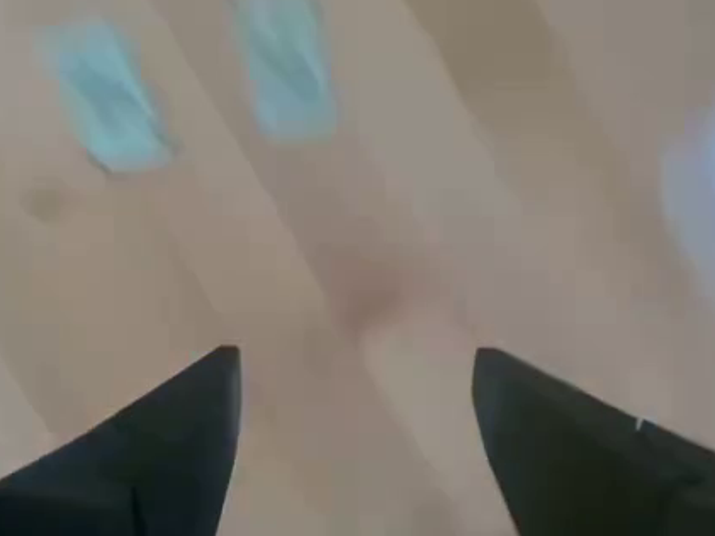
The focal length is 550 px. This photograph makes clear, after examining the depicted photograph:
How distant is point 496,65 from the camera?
237 millimetres

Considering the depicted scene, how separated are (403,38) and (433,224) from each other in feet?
0.257

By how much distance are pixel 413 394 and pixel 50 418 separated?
165 millimetres

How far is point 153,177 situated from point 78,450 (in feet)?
0.616

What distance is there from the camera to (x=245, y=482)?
9.74 inches

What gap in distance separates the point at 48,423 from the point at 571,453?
239 millimetres

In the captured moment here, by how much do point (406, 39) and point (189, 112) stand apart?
95mm

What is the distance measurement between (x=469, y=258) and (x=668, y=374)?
4.30 inches

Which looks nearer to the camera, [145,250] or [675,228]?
[145,250]

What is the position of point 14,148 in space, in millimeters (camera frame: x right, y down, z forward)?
(-145, -51, 222)

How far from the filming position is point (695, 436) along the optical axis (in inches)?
10.47

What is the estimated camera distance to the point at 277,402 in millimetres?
244

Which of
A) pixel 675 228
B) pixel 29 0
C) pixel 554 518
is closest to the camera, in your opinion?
pixel 554 518

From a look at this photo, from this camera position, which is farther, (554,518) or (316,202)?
(316,202)

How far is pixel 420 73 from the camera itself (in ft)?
0.770

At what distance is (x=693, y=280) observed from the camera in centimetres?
25.9

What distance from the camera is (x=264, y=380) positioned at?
9.56 inches

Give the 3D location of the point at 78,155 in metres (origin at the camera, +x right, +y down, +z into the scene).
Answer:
(-0.118, -0.048, 0.225)

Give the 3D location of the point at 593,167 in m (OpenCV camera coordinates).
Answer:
(0.100, -0.043, 0.246)

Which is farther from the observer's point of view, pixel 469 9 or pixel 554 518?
pixel 469 9

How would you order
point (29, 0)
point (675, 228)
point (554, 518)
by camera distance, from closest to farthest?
point (554, 518)
point (29, 0)
point (675, 228)

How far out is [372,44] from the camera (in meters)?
0.232

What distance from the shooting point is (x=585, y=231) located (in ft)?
0.815
